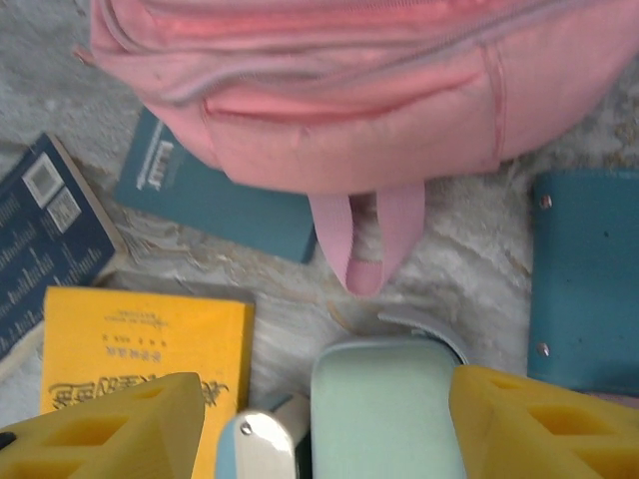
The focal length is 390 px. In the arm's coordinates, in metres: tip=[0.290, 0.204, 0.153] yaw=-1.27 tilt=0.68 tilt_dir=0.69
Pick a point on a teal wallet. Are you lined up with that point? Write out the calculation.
Teal wallet: at (584, 279)
Where the gripper would land if it went straight down: (385, 348)
Offset right in the image ≈ 0.093 m
Offset up in the image ≈ 0.031 m
Image right, in the arm's axes = (cos(yaw), sin(yaw)) = (cos(-1.27), sin(-1.27)) = (0.296, -0.955)
Image up, in the arm's axes = (-sin(yaw), cos(yaw)) = (0.955, 0.296)
Move = offset right × image right + offset up × image up = 0.093 × (0.296, -0.955) + 0.031 × (0.955, 0.296) = (0.057, -0.080) m
Goal = tip + move = (0.290, 0.204) + (0.057, -0.080) = (0.347, 0.124) m
Distance to move = √(0.057² + (-0.080)²) = 0.098 m
Lined up (within 0.02 m)? 0.098 ≥ 0.02, so no
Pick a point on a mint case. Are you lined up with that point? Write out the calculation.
Mint case: at (384, 414)
Where the gripper would land if it went straight down: (385, 348)
Offset right in the image ≈ 0.000 m
Offset up in the image ≈ -0.028 m
Image right, in the arm's axes = (cos(yaw), sin(yaw)) = (cos(-1.27), sin(-1.27)) = (0.296, -0.955)
Image up, in the arm's axes = (-sin(yaw), cos(yaw)) = (0.955, 0.296)
Move = offset right × image right + offset up × image up = 0.000 × (0.296, -0.955) + (-0.028) × (0.955, 0.296) = (-0.027, -0.008) m
Goal = tip + move = (0.290, 0.204) + (-0.027, -0.008) = (0.263, 0.196) m
Distance to move = √((-0.027)² + (-0.008)²) = 0.028 m
Lined up (within 0.02 m)? 0.028 ≥ 0.02, so no
